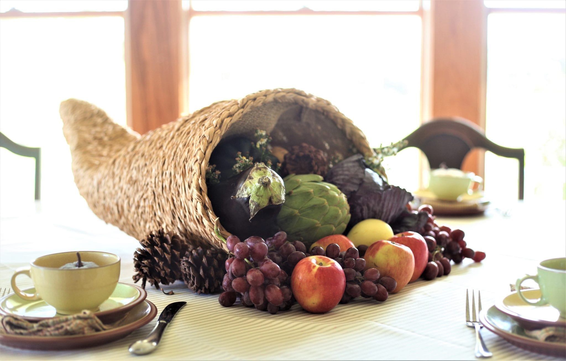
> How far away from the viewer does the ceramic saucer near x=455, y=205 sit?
173.1 centimeters from the camera.
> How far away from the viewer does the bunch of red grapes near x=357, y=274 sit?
104.6 centimeters from the camera.
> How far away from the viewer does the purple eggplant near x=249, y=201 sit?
103.4 centimeters from the camera.
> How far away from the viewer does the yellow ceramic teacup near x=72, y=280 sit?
89.4 centimeters from the camera.
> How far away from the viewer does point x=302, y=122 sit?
134.2 centimeters from the camera.
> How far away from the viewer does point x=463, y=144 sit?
235.3 centimeters from the camera.
